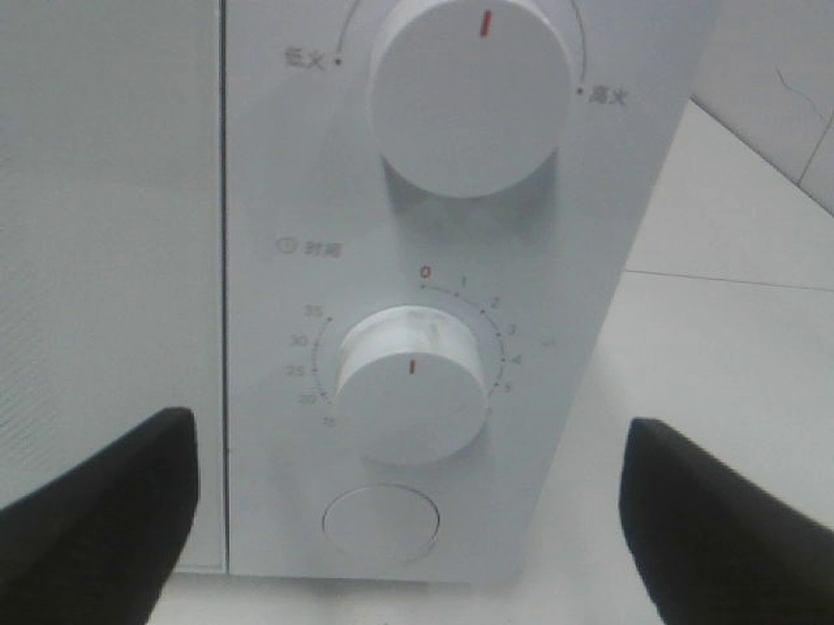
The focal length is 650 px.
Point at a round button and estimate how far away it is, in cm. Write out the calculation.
Position in the image: (381, 525)
Opposite edges: (324, 519), (438, 527)
Apparent size = √((438 − 324)² + (527 − 519)²) = 114 px
Actual size ≈ 3.4 cm
Depth = focal length × actual size ÷ apparent size = 650 × 3.4 ÷ 114 = 19.4 cm
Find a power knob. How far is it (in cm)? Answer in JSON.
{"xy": [469, 91], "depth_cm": 11.4}
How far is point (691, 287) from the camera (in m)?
0.445
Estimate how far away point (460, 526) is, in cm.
19.7
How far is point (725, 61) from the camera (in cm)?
81.3
